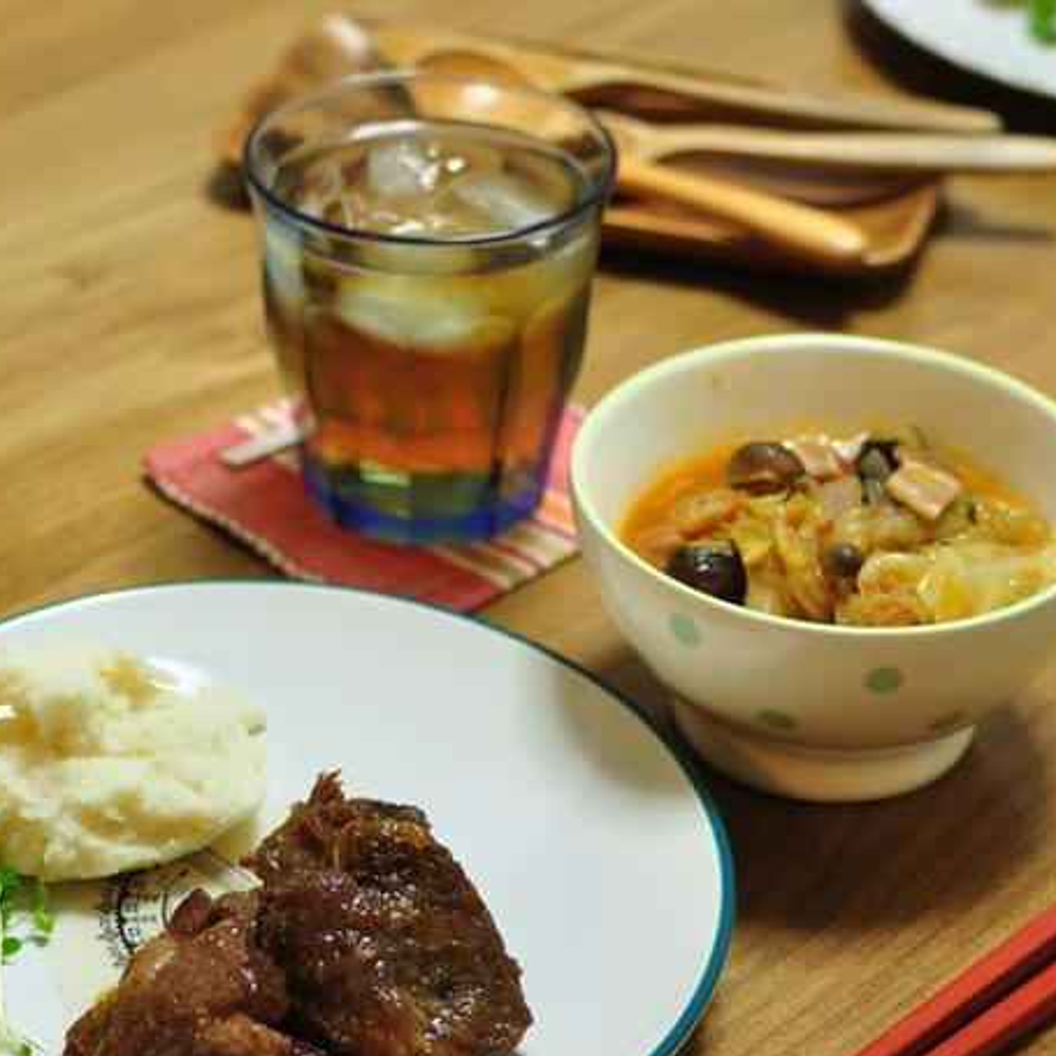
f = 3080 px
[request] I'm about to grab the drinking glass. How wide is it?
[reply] Approximately 82 millimetres
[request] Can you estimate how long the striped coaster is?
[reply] Approximately 112 millimetres
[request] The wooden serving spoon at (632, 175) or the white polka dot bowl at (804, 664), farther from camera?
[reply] The wooden serving spoon
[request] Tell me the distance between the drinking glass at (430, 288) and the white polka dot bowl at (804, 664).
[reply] Approximately 152 millimetres
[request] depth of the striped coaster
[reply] Approximately 799 millimetres
